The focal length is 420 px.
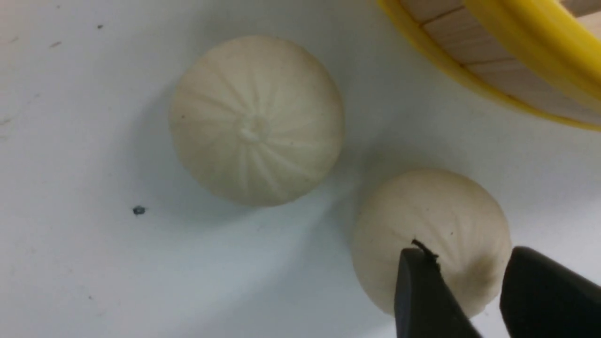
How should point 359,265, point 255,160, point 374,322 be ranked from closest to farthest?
point 255,160 < point 359,265 < point 374,322

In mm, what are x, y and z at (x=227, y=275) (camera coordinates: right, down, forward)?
(-28, 38, 158)

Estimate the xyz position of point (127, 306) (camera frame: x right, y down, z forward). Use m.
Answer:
(-0.065, 0.049, 0.159)

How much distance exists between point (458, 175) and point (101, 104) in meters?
0.120

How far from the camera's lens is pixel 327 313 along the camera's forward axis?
163 millimetres

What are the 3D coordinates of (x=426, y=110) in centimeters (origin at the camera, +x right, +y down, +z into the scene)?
(4.3, -2.3, 15.0)

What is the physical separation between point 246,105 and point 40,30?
8.3 centimetres

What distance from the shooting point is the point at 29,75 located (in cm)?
14.1

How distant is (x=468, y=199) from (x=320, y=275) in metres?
0.062

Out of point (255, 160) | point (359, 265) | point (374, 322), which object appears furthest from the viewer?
point (374, 322)

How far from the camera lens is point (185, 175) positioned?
0.150 m

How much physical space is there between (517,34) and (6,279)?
17.9 cm

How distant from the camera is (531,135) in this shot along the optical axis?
0.502 feet

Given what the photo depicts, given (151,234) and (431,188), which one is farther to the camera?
(151,234)

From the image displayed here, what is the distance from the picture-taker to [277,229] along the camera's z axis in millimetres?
155

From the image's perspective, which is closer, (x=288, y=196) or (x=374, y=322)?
(x=288, y=196)

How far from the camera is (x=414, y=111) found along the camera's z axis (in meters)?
0.150

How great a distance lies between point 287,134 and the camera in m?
0.110

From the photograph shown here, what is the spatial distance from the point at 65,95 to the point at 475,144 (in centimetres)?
14.3

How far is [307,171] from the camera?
116 mm

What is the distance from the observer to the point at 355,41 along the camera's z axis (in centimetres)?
14.4

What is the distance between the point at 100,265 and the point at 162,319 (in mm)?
30

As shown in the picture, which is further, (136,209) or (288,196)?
(136,209)
